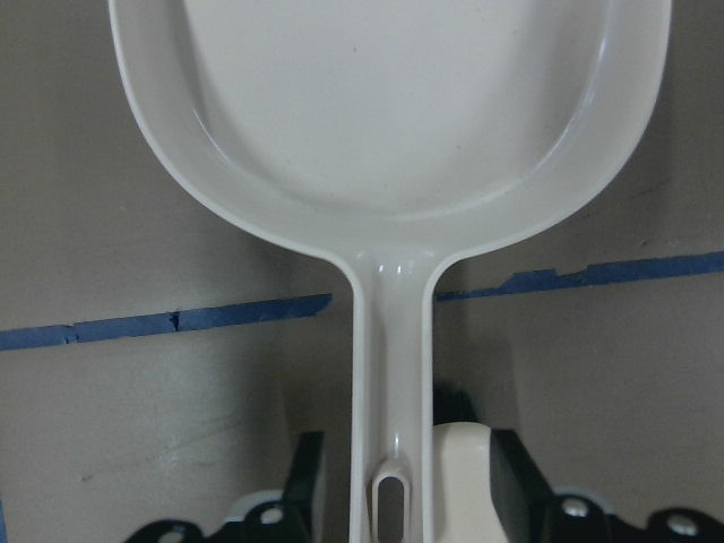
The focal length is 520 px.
For the gripper to line up with the white dustpan near column 390, row 140, what vertical move in the gripper's own frame is needed in m? up by 0.108
How far into the scene is the white dustpan near column 390, row 140, counting from the camera in m? 0.239
